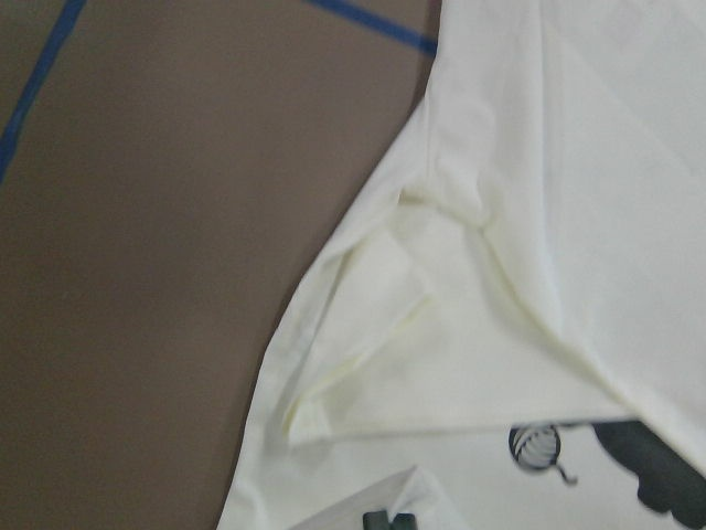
**How far does the spot at pixel (x=522, y=373) lie from the point of view of this shot?**
It's roughly 29.5 centimeters from the lens.

**Please report the distance between the lens and the spot at pixel (x=569, y=497).**
Estimated at 29.2 centimeters.

**I want to know how far the spot at pixel (x=584, y=407) is from the spot at pixel (x=569, y=497).**
It comes to 5.1 centimeters.

**Checking: how far is the spot at pixel (x=473, y=303) from my camera right now?**
29.8 centimeters.

**Could you work out the distance between the spot at pixel (x=389, y=382) and the spot at pixel (x=654, y=200)?**
Close to 20.5 centimeters.

**Estimate how far the spot at pixel (x=473, y=303) lies from the spot at pixel (x=645, y=459) in the physical scene.**
Approximately 13.6 centimeters.

**From this vantage point, how far off is the spot at pixel (x=584, y=407)?**
I'd estimate 29.8 centimeters.

